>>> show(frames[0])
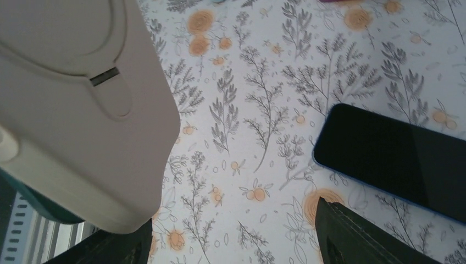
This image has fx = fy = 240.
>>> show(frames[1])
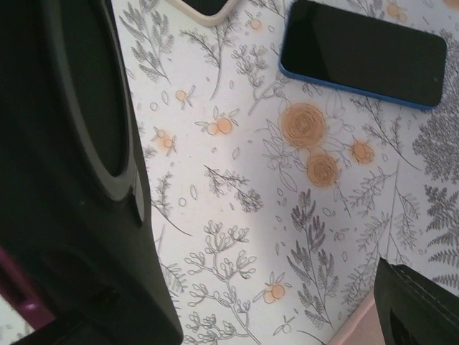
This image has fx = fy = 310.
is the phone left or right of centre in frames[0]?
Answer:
right
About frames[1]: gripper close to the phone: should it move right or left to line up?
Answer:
right
